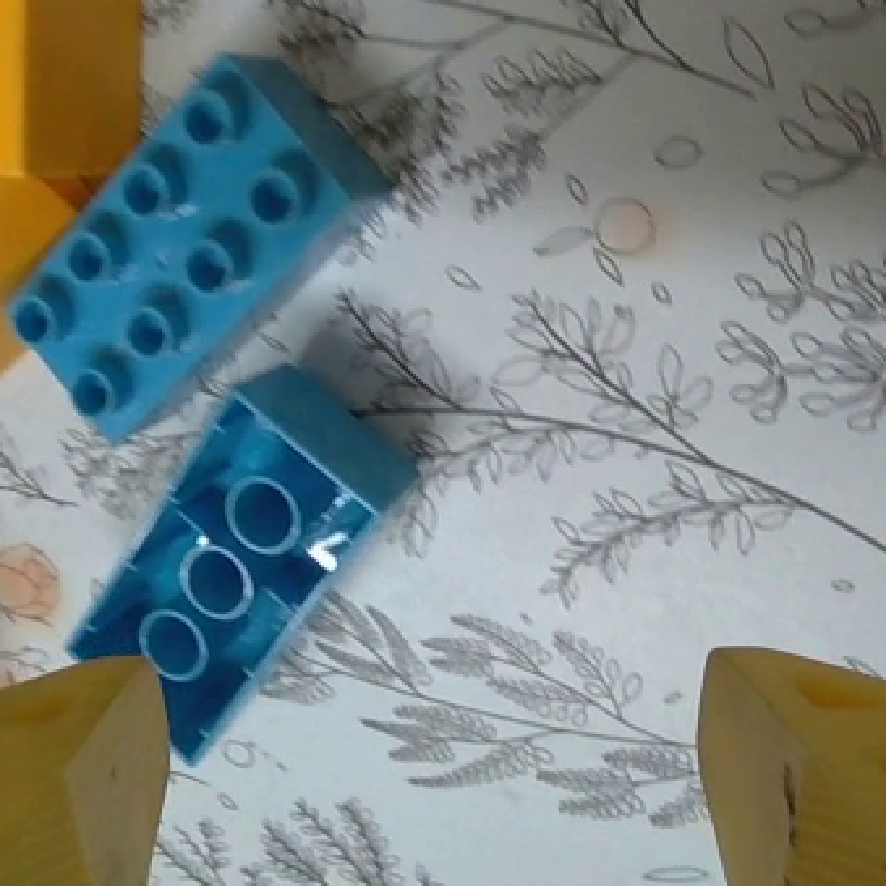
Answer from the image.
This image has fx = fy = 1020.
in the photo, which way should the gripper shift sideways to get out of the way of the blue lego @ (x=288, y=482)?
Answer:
Right.
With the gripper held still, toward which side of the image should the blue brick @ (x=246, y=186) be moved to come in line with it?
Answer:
Right.
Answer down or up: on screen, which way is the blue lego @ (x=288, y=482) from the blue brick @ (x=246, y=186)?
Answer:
Down.
